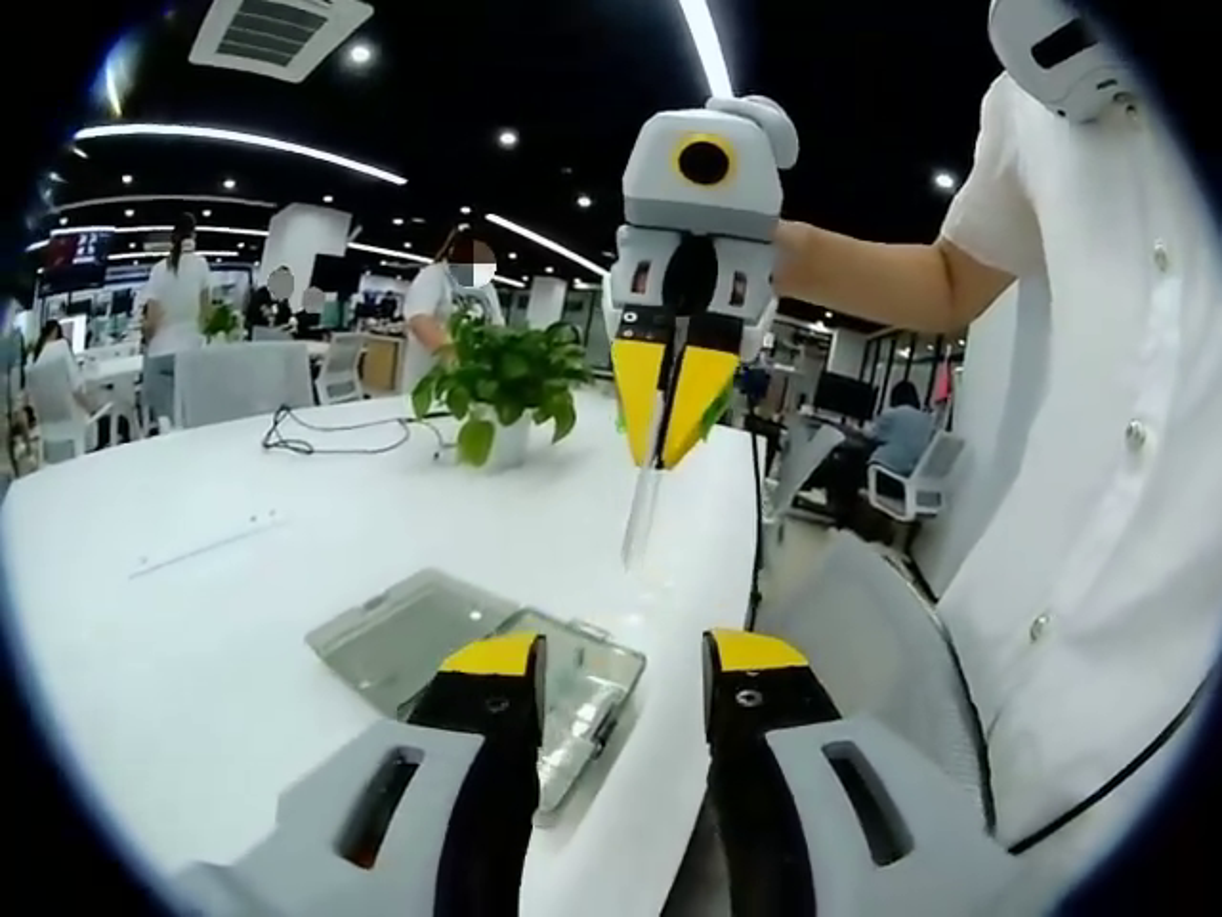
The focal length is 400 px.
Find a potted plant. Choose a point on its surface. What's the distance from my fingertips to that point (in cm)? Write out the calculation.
Where the fingertips would meet: at (630, 644), depth ≈ 11.6 cm
Potted plant: at (503, 381), depth ≈ 68.1 cm
Ahead = object depth - fingertip depth = 68.1 - 11.6 = 56.5 cm
Right of the fingertips ≈ -20.8 cm
Down from the fingertips ≈ -19.1 cm
Total distance = sqrt(ahead^2 + right^2 + down^2) = sqrt(56.5^2 + (-20.8)^2 + (-19.1)^2) = 63.2 cm
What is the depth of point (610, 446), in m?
1.087
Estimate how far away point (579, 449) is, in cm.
99.9
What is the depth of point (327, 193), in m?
3.221
